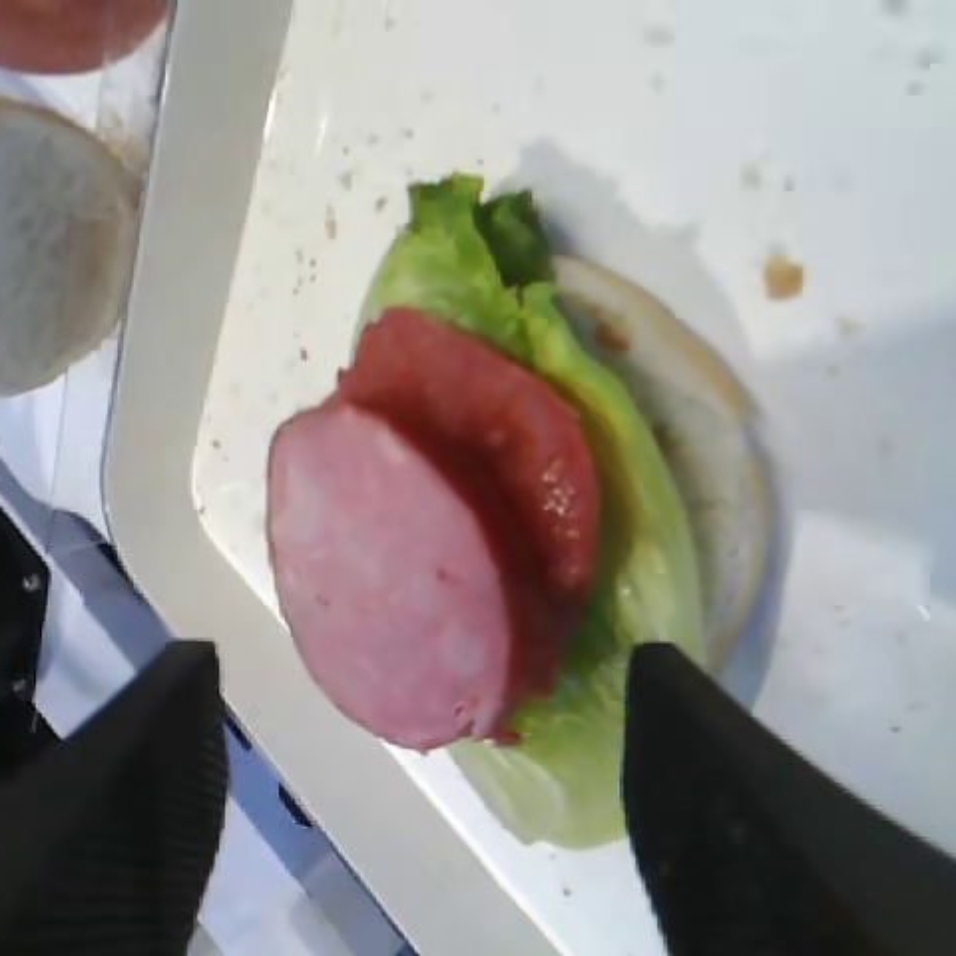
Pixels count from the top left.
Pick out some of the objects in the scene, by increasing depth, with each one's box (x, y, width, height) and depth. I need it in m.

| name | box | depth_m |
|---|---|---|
| red tomato slice | [339, 309, 260, 312] | 0.158 |
| round bread slice | [554, 255, 233, 418] | 0.159 |
| green lettuce leaf | [364, 175, 339, 671] | 0.161 |
| pink ham slice | [267, 398, 263, 353] | 0.169 |

